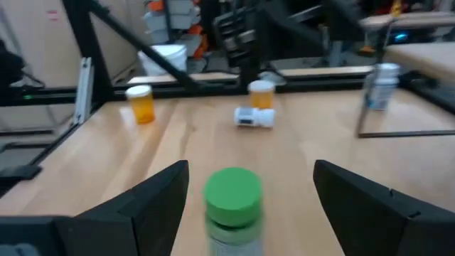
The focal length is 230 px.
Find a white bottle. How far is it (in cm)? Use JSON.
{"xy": [250, 116], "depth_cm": 40.8}
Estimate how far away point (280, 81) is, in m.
0.562
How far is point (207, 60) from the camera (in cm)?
343.0
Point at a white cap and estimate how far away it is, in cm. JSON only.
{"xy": [139, 91], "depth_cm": 43.6}
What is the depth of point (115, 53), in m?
2.810
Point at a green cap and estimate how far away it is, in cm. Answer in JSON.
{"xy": [232, 190], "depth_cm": 16.8}
